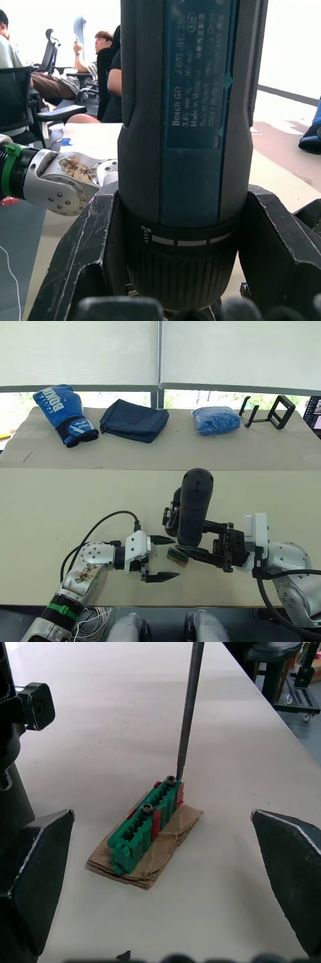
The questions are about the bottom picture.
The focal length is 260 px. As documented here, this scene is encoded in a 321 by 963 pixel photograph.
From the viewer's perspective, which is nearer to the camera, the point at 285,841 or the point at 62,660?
the point at 285,841

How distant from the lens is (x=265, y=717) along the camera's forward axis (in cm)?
21.8

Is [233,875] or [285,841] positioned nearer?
[285,841]

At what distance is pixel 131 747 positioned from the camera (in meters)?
0.17

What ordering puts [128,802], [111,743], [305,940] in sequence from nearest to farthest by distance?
[305,940] < [128,802] < [111,743]

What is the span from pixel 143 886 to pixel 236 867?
38 mm

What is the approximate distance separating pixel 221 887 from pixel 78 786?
3.50 inches

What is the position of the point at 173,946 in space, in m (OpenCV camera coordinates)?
(0.004, 0.045, 0.083)

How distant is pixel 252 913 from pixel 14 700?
10.2 cm

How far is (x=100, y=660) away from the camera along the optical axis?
351 millimetres

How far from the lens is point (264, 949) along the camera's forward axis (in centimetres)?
8.3

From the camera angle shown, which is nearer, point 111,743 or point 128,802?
point 128,802

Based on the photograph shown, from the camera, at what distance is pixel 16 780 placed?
0.10 metres

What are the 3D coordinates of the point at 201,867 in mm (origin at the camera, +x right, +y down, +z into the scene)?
(16, 26, 106)

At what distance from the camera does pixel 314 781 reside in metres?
0.15

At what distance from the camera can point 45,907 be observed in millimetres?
70

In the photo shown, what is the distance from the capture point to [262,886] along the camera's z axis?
10.0cm

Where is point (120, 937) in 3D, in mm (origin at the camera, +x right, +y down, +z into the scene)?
(-13, 43, 83)

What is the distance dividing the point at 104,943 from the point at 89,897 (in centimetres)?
1.7

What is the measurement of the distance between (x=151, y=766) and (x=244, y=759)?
0.06 metres

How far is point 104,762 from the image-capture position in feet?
0.53

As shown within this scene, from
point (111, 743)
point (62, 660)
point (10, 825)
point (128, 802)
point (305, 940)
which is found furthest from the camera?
point (62, 660)
